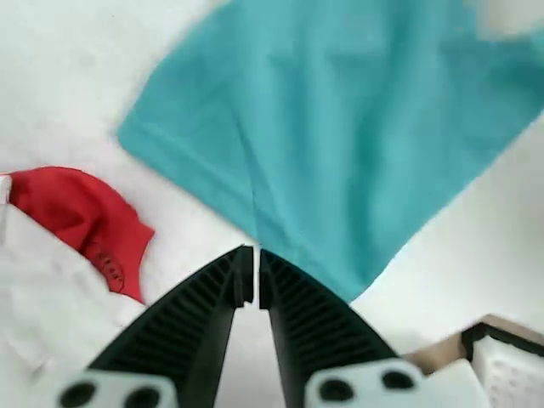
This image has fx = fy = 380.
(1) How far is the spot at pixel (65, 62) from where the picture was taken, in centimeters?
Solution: 19.3
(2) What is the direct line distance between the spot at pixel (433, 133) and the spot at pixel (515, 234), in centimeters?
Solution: 7.3
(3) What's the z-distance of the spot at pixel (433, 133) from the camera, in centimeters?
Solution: 19.3
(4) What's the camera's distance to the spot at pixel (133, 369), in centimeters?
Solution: 7.9
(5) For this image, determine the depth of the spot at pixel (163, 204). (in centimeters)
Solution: 21.4
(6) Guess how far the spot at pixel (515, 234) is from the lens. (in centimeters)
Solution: 20.7
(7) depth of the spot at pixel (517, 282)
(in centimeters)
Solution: 21.6
